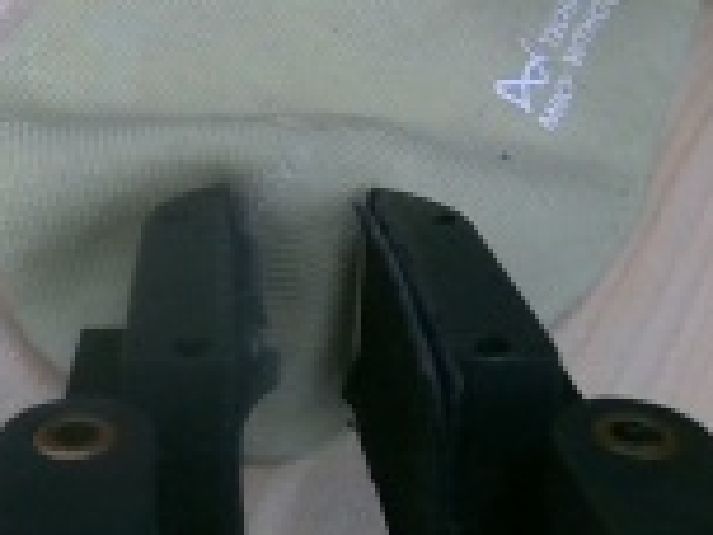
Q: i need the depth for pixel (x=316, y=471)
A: 106 millimeters or so.
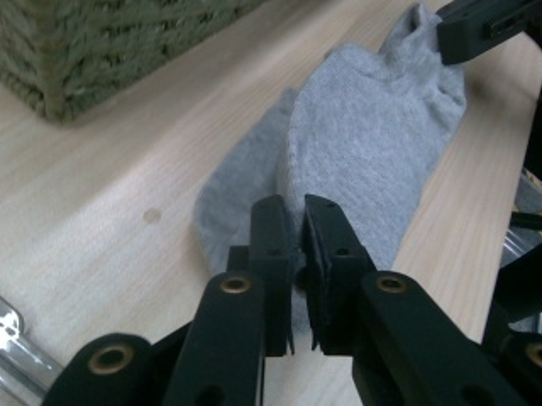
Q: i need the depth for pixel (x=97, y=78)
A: 133 millimeters or so.
